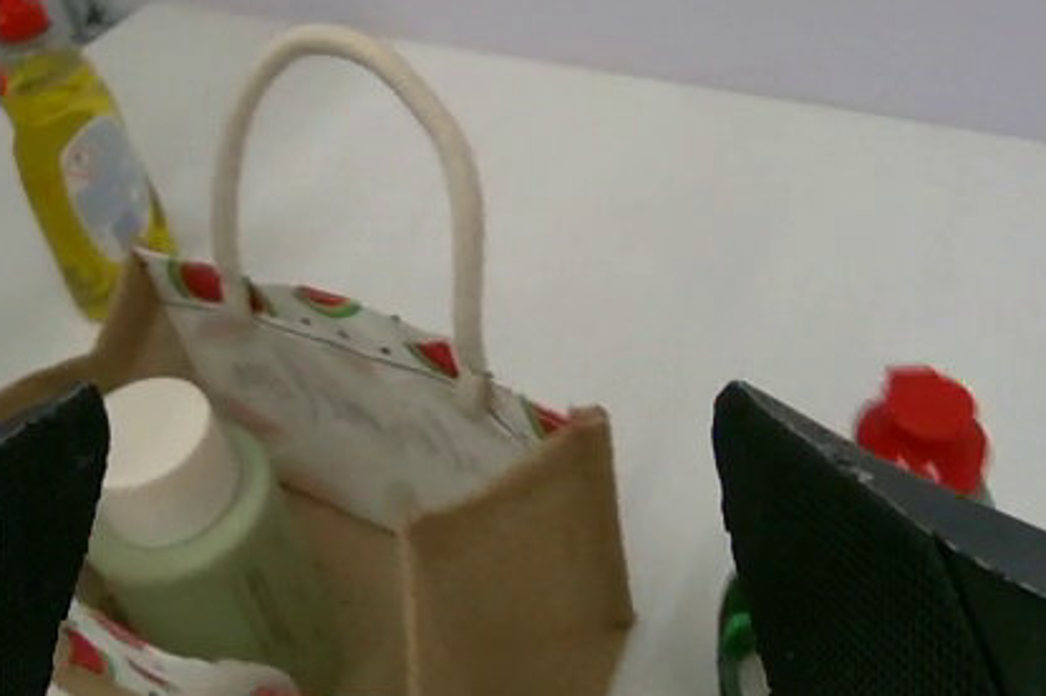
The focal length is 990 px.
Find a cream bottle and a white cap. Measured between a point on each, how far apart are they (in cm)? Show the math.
Cream bottle: at (197, 553), depth ≈ 32.0 cm
White cap: at (170, 485), depth ≈ 30.9 cm
Gap across the image ≈ 2.5 cm
Depth gap = 32.0 − 30.9 = 1.1 cm
Straight-line distance = √(gap across the image² + depth gap²) = √(2.5² + 1.1²) = 2.7 cm
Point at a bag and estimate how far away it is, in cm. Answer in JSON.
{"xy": [457, 515], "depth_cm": 28.9}
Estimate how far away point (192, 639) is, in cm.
33.3
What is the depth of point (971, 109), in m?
0.64
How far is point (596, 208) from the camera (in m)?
0.62
